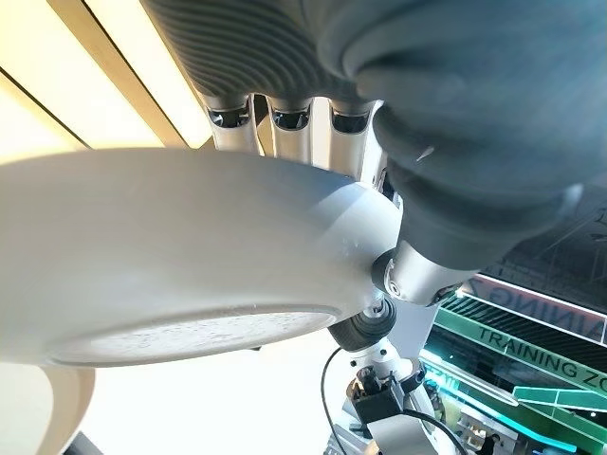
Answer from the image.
[request] how much deeper in the frame is the point at x=407, y=269 than the point at x=467, y=139
Report lengths in millimeters. A rough figure will do. Tell me briefly.
[reply] 52 millimeters.
[request] Next, the distance between the point at x=517, y=147 and the point at x=218, y=193. Report lengths in millimeters. A rough figure will do. Tell me briefly.
[reply] Close to 82 millimeters.
[request] How far back from the lens is the point at x=218, y=193 in millimeters? A rough figure will do. Tell me briefly.
[reply] Approximately 98 millimeters.
[request] How far does the point at x=329, y=282 lie from the point of view of this shot in millimeters? A rough figure will do. Tell me briefly.
[reply] The point at x=329, y=282 sits about 130 millimeters away.
[request] How far do you reckon the point at x=407, y=269 is from the point at x=338, y=98 in millimeters? A rough figure will do. Tell me briefly.
[reply] I get 72 millimeters.
[request] please estimate depth for the point at x=258, y=78
Report lengths in millimeters. A rough figure will do. Tell me briefly.
[reply] Roughly 100 millimeters.
[request] Give me the range from the camera to the point at x=338, y=98. Report lengths in millimeters. A rough figure will do. Tell me briefly.
[reply] It's about 115 millimeters away.
